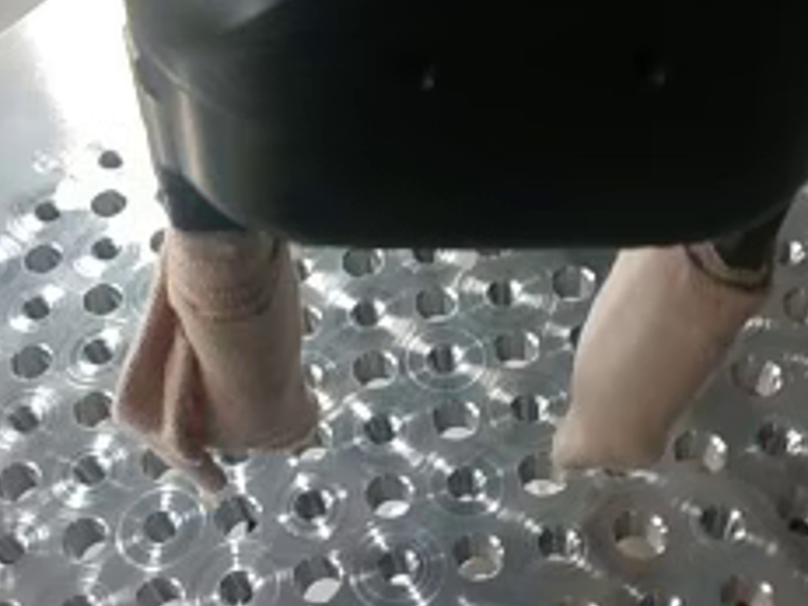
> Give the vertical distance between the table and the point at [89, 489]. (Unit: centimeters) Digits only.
0.0
